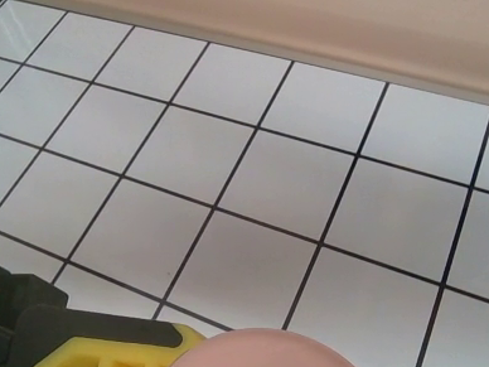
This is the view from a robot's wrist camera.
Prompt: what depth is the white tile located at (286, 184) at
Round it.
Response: Looks like 0.45 meters.

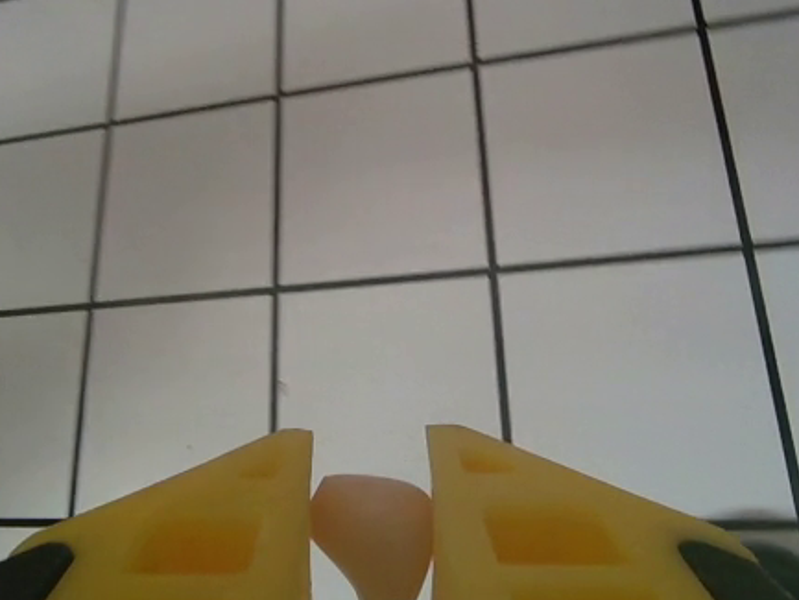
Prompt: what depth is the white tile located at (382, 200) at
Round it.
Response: Looks like 0.34 meters.

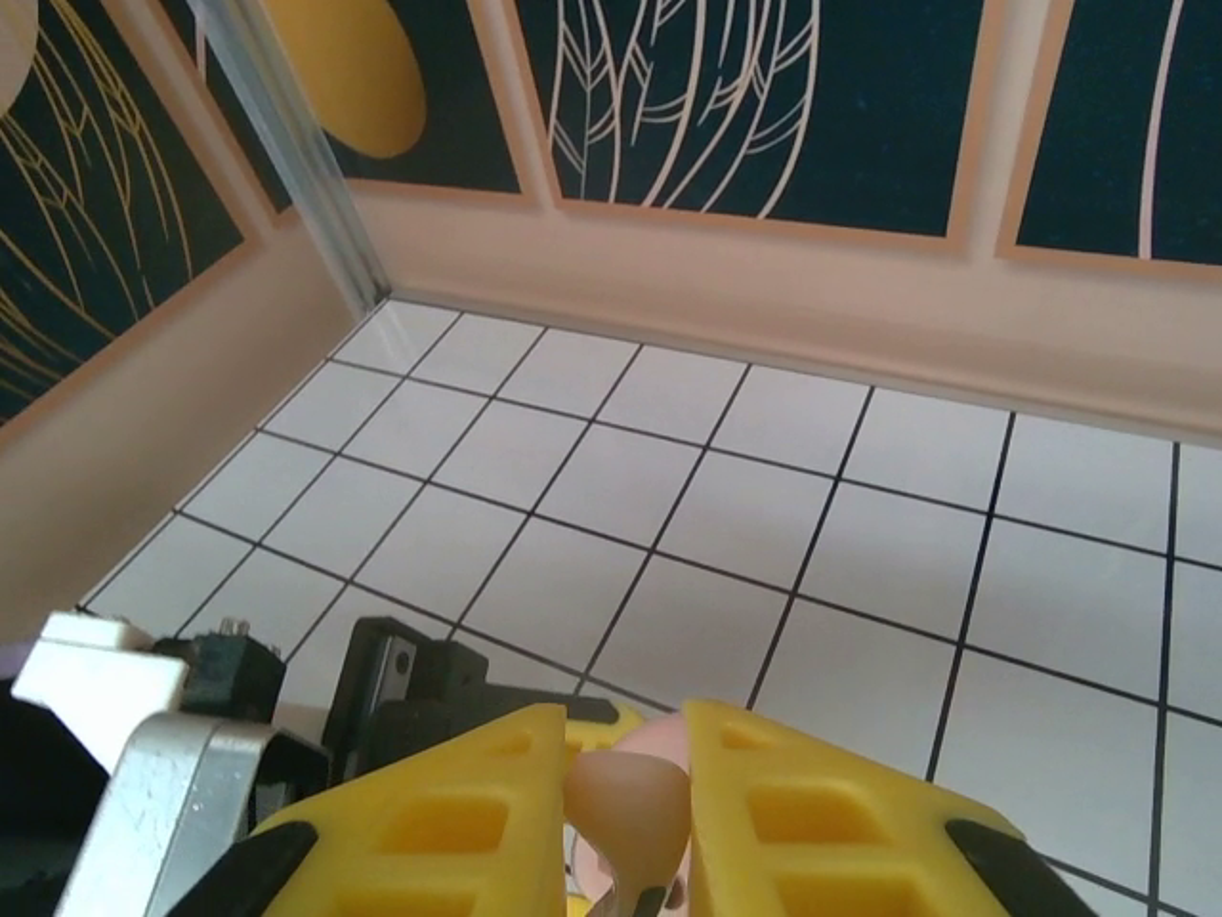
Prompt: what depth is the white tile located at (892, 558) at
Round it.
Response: Looks like 0.48 meters.

